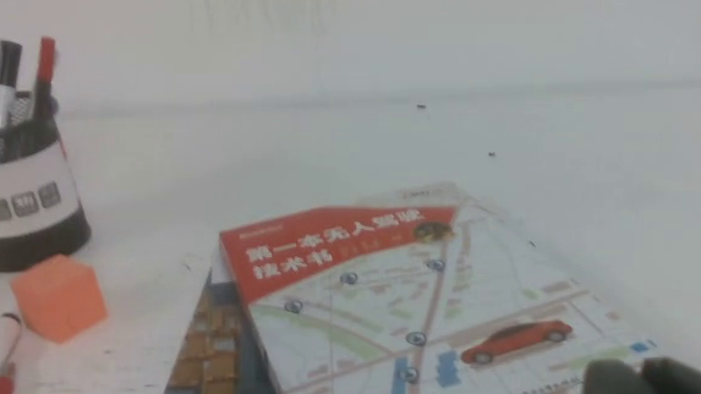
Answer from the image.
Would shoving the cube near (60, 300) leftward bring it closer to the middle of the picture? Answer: No
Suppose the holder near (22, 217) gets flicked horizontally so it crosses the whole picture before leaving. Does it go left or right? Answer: Right
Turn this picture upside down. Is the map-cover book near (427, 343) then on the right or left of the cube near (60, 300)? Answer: Left
